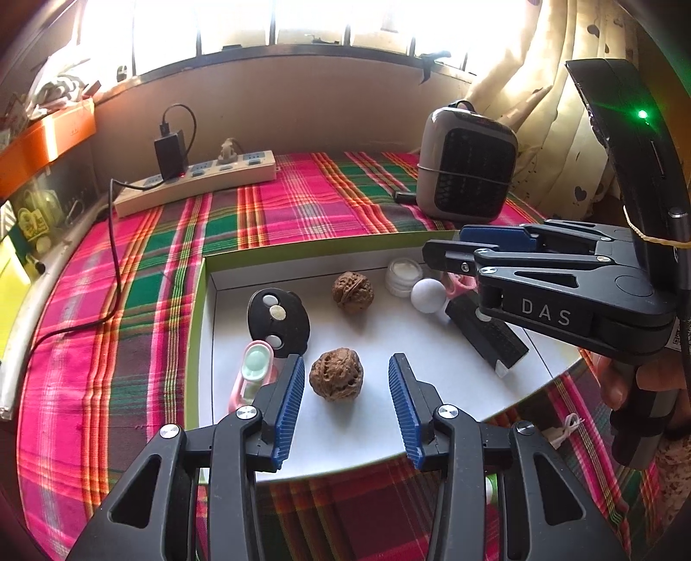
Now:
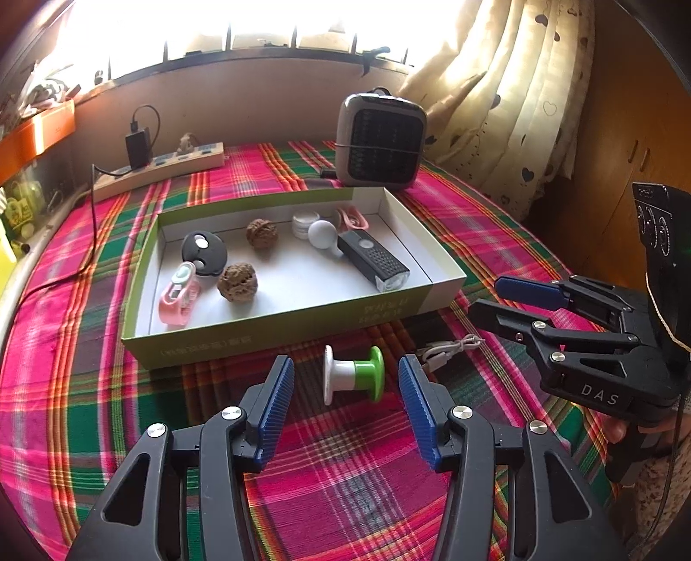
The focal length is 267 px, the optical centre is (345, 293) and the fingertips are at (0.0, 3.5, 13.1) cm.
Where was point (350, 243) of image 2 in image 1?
[465, 311]
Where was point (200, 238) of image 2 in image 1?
[273, 303]
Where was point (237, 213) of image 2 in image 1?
[314, 259]
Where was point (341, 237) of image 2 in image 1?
[451, 300]
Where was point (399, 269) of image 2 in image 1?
[521, 352]
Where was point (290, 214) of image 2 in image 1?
[383, 263]
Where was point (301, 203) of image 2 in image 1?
[394, 247]
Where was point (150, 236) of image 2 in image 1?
[198, 287]
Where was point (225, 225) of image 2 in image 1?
[298, 273]
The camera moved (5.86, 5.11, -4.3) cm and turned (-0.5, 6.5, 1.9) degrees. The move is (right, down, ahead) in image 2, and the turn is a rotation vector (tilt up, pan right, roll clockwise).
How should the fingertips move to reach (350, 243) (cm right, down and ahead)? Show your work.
Match in image 1: (465, 311)
Lens distortion: too large to triangulate
Depth by eye: about 21.6 cm
Right of the camera = (x - centre x) * depth / focal length = (350 - 345) * 21.6 / 267 = 0.4 cm
Down from the camera = (y - centre y) * depth / focal length = (243 - 293) * 21.6 / 267 = -4.0 cm
From the fingertips = (right, down, depth) - fingertips = (0.4, -4.0, 21.6) - (0.0, 3.5, 13.1) = (0.4, -7.5, 8.5) cm
Is that point where the fingertips would close? no
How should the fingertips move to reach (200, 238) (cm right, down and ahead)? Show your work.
Match in image 1: (273, 303)
Lens distortion: too large to triangulate
Depth by eye: about 19.6 cm
Right of the camera: about -12.1 cm
Down from the camera: about -4.6 cm
From the fingertips = (right, down, depth) - fingertips = (-12.1, -4.6, 19.6) - (0.0, 3.5, 13.1) = (-12.1, -8.1, 6.5) cm
Is that point where the fingertips would close? no
